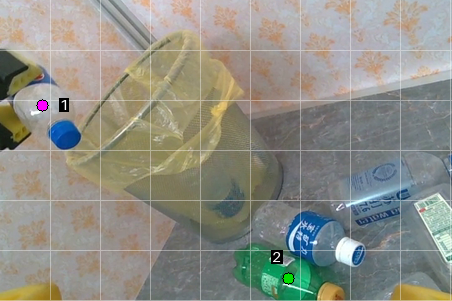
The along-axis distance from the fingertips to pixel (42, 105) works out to 28.8 centimetres.
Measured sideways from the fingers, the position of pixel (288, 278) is 7.6 centimetres to the right.
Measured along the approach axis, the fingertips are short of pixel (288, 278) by 22.9 centimetres.
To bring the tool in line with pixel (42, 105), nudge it left.
